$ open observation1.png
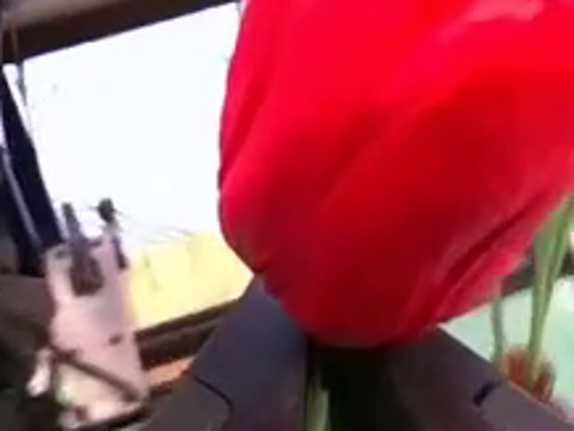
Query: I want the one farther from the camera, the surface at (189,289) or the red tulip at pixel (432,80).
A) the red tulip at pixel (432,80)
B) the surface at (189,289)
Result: B)
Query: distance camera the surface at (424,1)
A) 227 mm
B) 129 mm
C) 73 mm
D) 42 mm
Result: C)
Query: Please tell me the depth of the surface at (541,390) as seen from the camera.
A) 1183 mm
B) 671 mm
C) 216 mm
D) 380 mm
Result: D)
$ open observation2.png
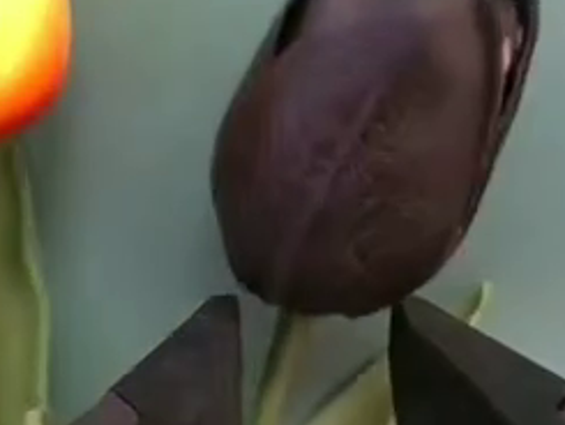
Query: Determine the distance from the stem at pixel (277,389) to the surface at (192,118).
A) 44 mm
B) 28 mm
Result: A)
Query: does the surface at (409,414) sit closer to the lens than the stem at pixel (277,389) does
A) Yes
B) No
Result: A)
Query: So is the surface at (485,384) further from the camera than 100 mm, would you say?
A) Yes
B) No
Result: B)
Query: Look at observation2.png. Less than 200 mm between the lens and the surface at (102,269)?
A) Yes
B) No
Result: A)
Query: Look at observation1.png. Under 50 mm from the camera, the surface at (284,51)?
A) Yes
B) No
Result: B)
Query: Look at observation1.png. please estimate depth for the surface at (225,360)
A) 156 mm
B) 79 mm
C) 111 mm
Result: B)
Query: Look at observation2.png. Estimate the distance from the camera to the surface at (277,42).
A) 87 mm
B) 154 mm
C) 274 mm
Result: A)
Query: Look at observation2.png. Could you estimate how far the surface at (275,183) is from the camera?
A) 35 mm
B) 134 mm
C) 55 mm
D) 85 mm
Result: D)
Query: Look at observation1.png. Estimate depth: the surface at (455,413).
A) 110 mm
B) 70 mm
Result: B)
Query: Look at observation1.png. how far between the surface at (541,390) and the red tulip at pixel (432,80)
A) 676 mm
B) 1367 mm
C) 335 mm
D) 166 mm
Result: C)
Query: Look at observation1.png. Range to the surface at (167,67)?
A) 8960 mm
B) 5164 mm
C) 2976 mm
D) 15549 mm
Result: C)
